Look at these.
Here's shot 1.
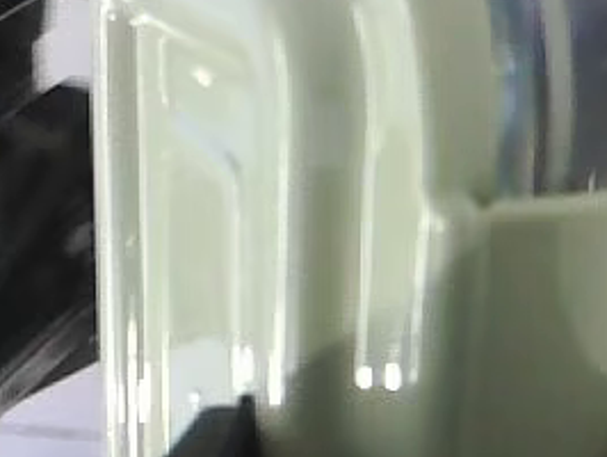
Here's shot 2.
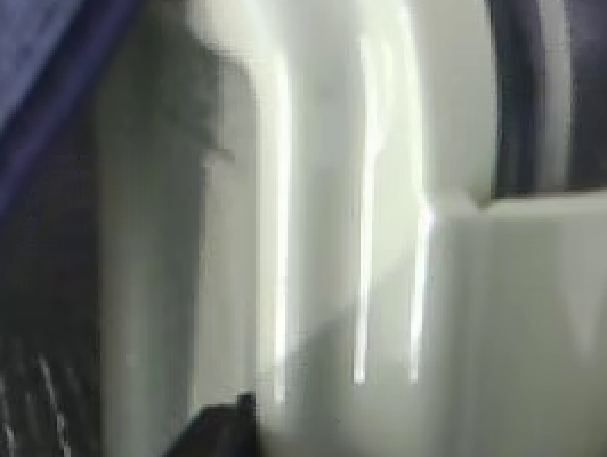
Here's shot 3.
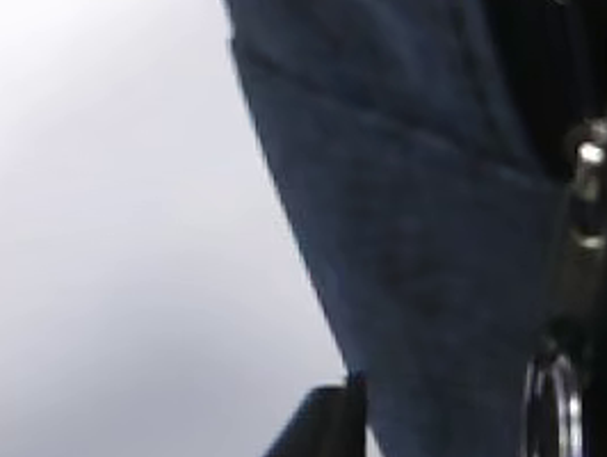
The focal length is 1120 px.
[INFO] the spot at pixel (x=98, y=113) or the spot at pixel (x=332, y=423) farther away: The spot at pixel (x=98, y=113)
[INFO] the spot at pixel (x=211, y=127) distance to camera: 27.0 centimetres
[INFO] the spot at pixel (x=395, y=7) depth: 9.0 centimetres
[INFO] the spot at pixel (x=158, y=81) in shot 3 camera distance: 29.0 centimetres
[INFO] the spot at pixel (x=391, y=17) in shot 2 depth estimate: 9.0 centimetres
